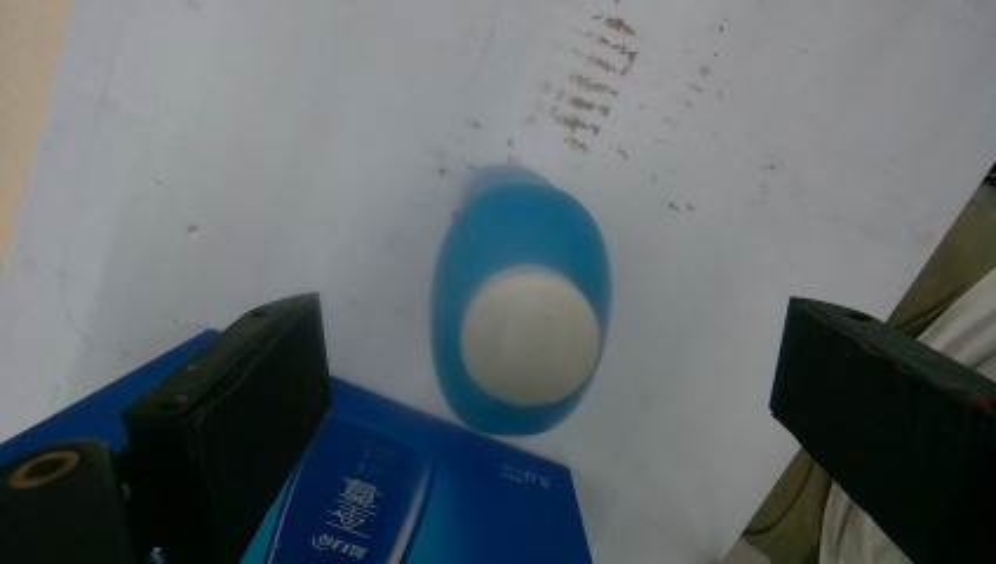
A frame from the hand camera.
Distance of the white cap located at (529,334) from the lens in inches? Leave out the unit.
4.6

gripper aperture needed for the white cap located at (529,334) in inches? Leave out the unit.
1.3

